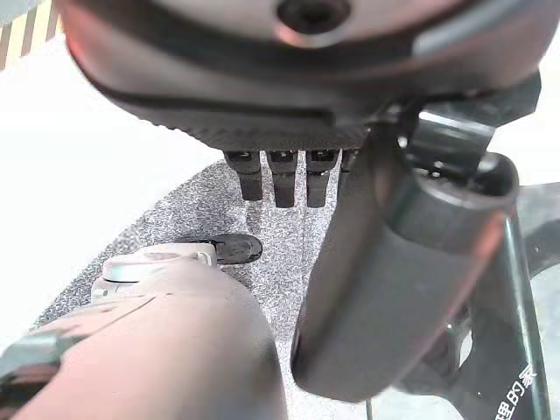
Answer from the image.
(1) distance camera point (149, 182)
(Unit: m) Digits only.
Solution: 0.568
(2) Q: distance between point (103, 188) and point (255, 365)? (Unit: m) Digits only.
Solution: 0.580
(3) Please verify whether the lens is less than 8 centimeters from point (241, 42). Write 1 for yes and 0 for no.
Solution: 1
